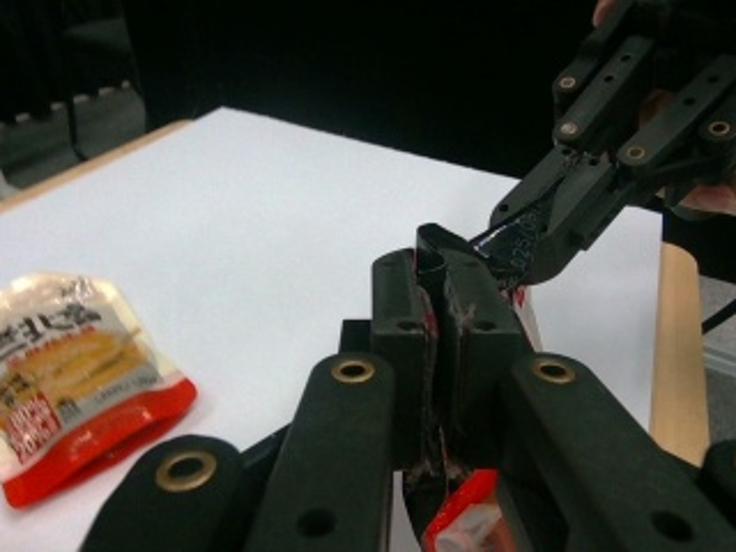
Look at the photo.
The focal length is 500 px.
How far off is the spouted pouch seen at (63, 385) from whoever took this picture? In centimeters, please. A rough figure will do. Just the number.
26
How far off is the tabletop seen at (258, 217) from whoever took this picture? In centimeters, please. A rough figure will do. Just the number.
43
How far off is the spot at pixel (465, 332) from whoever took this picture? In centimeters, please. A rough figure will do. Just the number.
8
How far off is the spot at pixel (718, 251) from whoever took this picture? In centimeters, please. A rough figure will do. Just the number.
117
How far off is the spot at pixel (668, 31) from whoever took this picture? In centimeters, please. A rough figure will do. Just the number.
16
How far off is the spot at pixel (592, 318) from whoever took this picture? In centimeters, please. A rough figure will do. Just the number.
34
